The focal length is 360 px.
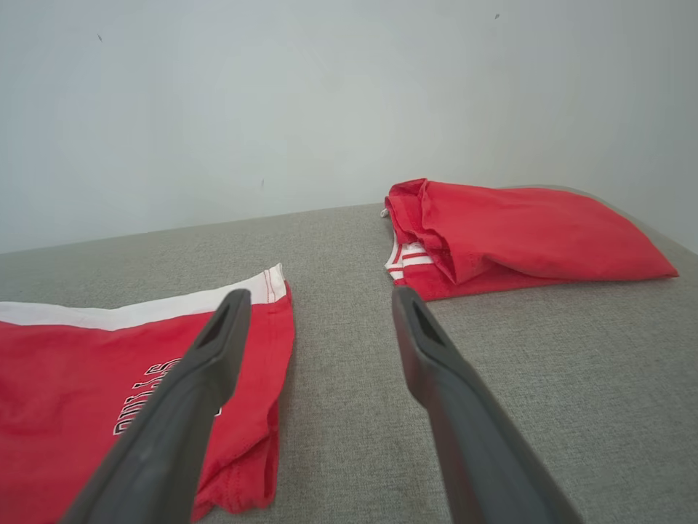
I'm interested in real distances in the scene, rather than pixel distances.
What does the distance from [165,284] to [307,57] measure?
0.36 meters

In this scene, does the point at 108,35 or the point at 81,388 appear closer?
the point at 81,388

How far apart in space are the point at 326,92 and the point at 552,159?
0.36m

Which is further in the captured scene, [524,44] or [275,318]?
[524,44]

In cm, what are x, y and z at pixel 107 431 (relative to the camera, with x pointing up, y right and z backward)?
(-8.9, -12.7, -18.2)

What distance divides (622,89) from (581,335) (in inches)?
18.97

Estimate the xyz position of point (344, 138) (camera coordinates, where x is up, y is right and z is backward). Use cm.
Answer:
(18.4, -0.6, -53.4)

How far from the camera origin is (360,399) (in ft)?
0.67

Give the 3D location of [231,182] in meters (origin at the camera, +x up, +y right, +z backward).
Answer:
(0.125, -0.183, -0.556)

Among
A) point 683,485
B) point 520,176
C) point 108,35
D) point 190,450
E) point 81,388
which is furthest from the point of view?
point 520,176

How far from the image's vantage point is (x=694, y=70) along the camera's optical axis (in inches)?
20.04

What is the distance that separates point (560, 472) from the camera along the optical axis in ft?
0.55

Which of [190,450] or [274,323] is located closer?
[190,450]

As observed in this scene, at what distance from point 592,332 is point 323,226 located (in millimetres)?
253

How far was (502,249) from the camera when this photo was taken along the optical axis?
0.820 feet

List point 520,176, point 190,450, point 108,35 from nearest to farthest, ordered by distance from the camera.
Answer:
1. point 190,450
2. point 108,35
3. point 520,176

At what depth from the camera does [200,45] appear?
461 millimetres

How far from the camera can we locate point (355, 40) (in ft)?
1.54

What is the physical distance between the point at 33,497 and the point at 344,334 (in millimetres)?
178

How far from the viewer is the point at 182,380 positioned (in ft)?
0.24

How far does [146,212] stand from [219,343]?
22.78 inches

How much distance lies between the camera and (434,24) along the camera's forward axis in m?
0.47

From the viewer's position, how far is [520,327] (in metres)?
0.24
